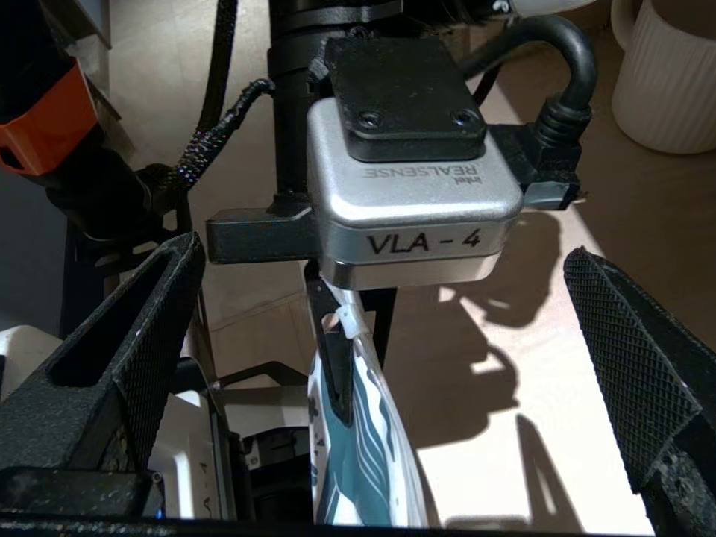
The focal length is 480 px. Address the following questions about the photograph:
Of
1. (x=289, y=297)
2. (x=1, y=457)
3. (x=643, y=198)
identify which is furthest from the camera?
(x=289, y=297)

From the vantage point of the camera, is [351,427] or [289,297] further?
[289,297]

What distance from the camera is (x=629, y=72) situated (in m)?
0.340

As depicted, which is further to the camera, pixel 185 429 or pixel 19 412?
pixel 185 429

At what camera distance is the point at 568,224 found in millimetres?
345

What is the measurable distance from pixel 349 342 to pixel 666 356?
11.3cm

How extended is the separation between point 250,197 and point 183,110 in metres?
0.580

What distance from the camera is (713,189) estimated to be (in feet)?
1.099

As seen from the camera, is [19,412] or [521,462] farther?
[521,462]

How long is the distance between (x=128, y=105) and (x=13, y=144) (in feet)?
5.779

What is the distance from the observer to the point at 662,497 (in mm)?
79

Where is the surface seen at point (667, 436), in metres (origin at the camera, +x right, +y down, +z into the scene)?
(0.051, 0.027, 0.079)

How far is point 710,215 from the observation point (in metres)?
0.327

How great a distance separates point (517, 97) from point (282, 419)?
2.209 feet

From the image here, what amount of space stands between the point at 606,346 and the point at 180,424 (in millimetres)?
374

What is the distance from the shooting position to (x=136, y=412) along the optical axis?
0.082 metres

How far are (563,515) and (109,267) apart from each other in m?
0.515

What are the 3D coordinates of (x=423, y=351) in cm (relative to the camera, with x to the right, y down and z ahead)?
(4.3, 5.6, 32.4)

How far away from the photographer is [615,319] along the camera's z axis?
0.317ft

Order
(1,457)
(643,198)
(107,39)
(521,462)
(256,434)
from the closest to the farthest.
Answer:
(1,457), (521,462), (643,198), (256,434), (107,39)

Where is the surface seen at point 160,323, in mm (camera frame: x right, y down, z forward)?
(-38, 10, 90)

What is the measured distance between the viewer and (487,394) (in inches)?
11.88

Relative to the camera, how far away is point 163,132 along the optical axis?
1.774 meters
